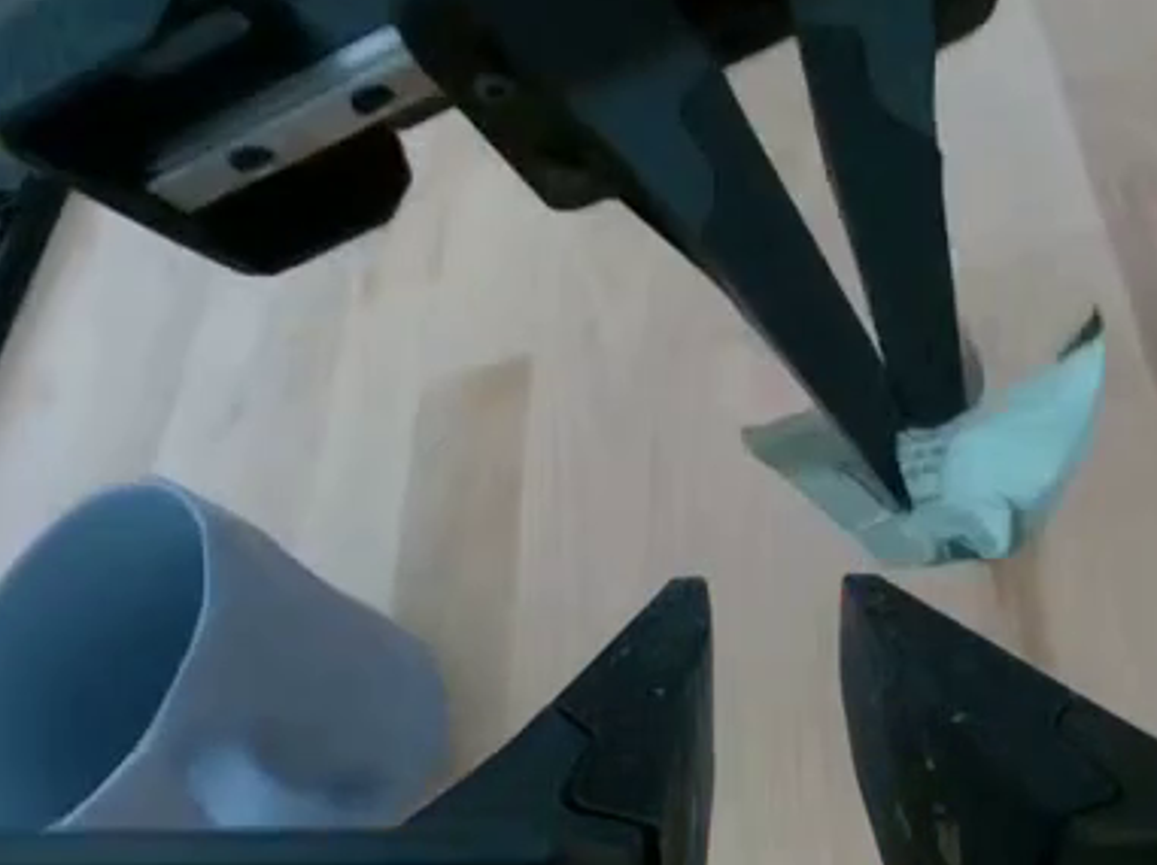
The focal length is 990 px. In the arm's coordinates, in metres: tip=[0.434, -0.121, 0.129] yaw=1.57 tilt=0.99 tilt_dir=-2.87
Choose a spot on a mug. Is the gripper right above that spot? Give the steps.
Mug: pixel (177, 693)
Spot straight below the gripper: (963, 840)
Error right in the picture ≈ -0.141 m
Error up in the picture ≈ 0.023 m
Picture right, in the arm's axes = (cos(yaw), sin(yaw)) = (cos(1.57), sin(1.57)) = (0.001, 1.000)
Picture up, in the arm's axes = (-sin(yaw), cos(yaw)) = (-1.000, 0.001)
Move = error right × picture right + error up × picture up = -0.141 × (0.001, 1.000) + 0.023 × (-1.000, 0.001) = (-0.023, -0.141) m
Target = tip + move = (0.434, -0.121) + (-0.023, -0.141) = (0.411, -0.262) m
Length of the move = √((-0.023)² + (-0.141)²) = 0.143 m
Lined up (within 0.02 m)? 0.143 ≥ 0.02, so no
